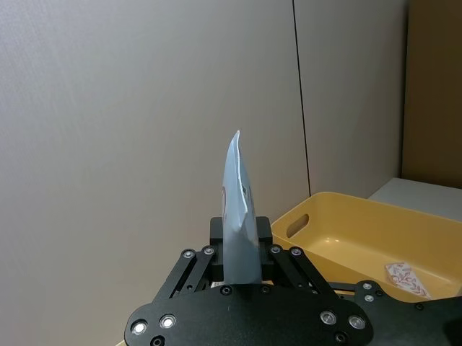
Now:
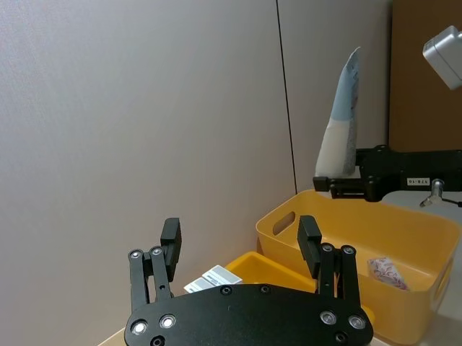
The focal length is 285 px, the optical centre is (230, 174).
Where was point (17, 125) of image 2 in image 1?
[36, 127]
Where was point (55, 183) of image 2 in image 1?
[72, 184]
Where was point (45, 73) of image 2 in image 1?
[63, 75]
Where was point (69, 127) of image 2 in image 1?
[86, 128]
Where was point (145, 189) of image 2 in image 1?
[160, 190]
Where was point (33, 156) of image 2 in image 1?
[51, 158]
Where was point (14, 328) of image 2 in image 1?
[31, 329]
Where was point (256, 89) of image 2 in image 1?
[271, 89]
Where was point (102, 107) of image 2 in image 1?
[119, 108]
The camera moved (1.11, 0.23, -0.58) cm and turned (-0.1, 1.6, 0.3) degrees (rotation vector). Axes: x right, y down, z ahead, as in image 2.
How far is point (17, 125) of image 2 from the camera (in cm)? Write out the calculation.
In image 1: (36, 127)
Lens distortion: small
With the camera's turn undone = (36, 127) rotated by (0.1, -1.6, -0.3) degrees = (24, 127)
Parallax in x = 24 - 17 = 7 px, too small to triangulate
Depth ≈ 29.8 cm
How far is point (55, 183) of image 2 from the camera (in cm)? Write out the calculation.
In image 1: (72, 184)
Lens distortion: small
With the camera's turn undone = (72, 184) rotated by (0.1, -1.6, -0.3) degrees = (61, 185)
Parallax in x = 61 - 55 = 6 px, too small to triangulate
Depth ≈ 33.2 cm
